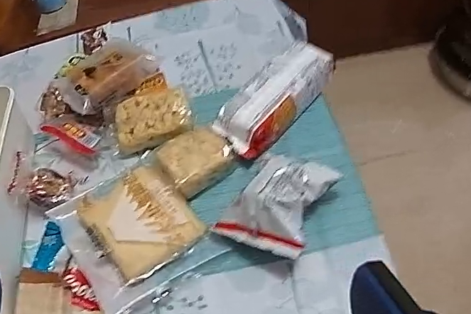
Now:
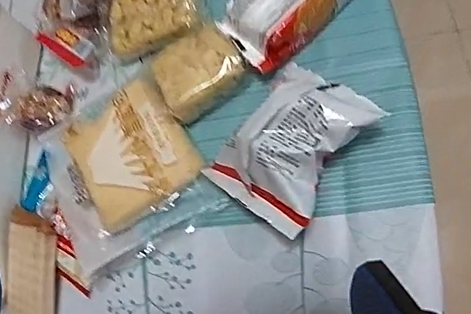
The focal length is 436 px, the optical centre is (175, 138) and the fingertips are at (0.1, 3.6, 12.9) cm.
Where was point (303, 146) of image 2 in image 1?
[293, 196]
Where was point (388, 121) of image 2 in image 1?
[341, 187]
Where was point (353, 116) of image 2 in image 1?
[324, 176]
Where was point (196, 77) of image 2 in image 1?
[197, 161]
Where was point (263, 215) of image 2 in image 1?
[268, 249]
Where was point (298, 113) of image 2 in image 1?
[287, 175]
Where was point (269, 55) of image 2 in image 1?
[252, 146]
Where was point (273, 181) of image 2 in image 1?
[275, 222]
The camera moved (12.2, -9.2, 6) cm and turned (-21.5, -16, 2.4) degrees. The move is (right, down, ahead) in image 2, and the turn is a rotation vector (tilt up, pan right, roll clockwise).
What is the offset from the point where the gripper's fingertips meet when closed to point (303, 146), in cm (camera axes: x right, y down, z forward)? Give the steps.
Same point in image 1: (293, 196)
Lens distortion: small
Without the rotation = (293, 196) rotated by (21.5, 16, -2.4) degrees = (444, 17)
Shift in x = 444 - 303 = 141 px
Pixels from centre = 444 - 175 = 269 px
Depth = (focal length · move right - pixels from centre · move ahead) / shift = (436 · 12.2 - 269 · 6) / 141 = (5319.2 - 1614) / 141 = 3705.2 / 141 = 26.3 cm
Right of the camera ≈ 8.0 cm
Down from the camera ≈ 0.5 cm
From the fingertips = (right, down, depth) - fingertips = (8.0, 0.5, 26.3) - (0.1, 3.6, 12.9) = (7.9, -3.1, 13.4) cm
Between the fingers? no
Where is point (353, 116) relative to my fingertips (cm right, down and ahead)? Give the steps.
Same point in image 1: (324, 176)
Lens distortion: significant, but it mostly cancels in the depth
Without the rotation = (324, 176) rotated by (21.5, 16, -2.4) degrees = (489, -11)
Shift in x = 489 - 353 = 136 px
Pixels from centre = 489 - 175 = 314 px
Depth = (focal length · move right - pixels from centre · move ahead) / shift = (436 · 12.2 - 314 · 6) / 136 = (5319.2 - 1884) / 136 = 3435.2 / 136 = 25.3 cm
Right of the camera ≈ 11.0 cm
Down from the camera ≈ -1.4 cm
From the fingertips = (right, down, depth) - fingertips = (11.0, -1.4, 25.3) - (0.1, 3.6, 12.9) = (10.9, -5.0, 12.4) cm
Between the fingers? no
